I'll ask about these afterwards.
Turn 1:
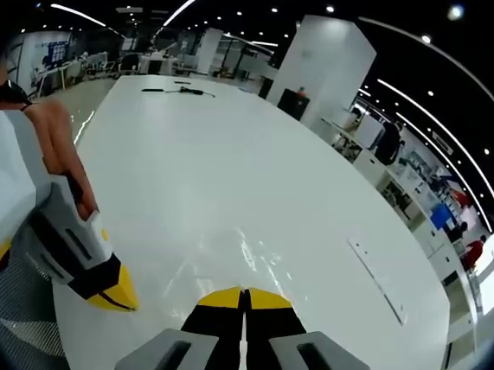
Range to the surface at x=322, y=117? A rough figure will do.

2357 mm

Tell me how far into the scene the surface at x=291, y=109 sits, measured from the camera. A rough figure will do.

2223 mm

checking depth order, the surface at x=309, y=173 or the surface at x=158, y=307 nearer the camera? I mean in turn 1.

the surface at x=158, y=307

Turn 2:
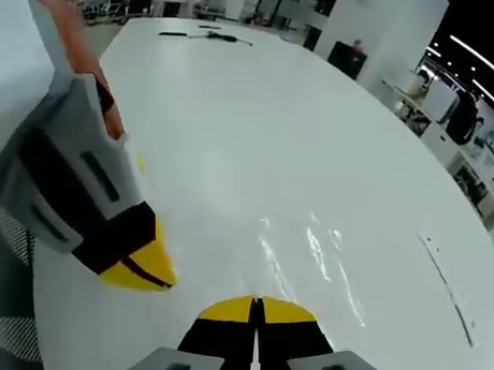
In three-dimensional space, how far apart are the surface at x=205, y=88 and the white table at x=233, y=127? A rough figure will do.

147 mm

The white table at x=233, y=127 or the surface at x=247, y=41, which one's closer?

the white table at x=233, y=127

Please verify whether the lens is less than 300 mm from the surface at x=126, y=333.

yes

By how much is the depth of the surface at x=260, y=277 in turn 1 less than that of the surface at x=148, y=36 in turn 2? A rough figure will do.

416 mm

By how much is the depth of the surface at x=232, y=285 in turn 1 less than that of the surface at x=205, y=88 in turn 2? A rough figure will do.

229 mm

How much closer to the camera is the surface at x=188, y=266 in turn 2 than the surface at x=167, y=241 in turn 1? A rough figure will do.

33 mm

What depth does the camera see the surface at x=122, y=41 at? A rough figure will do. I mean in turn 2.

581 mm

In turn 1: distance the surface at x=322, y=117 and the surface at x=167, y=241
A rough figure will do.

2662 mm

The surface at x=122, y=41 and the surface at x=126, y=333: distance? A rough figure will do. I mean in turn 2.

835 mm

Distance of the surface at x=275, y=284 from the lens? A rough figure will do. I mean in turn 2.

217 mm

